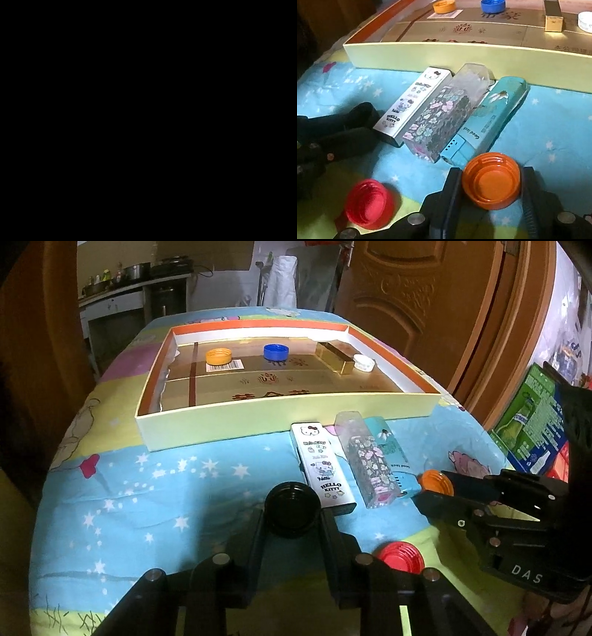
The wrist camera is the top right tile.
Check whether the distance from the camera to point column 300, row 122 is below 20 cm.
Yep
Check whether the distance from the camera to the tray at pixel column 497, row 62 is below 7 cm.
Nope
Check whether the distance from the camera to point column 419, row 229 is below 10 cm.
Yep
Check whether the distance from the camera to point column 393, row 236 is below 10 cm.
Yep
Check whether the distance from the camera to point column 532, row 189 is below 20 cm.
Yep
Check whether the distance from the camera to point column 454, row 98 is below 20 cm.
Yep
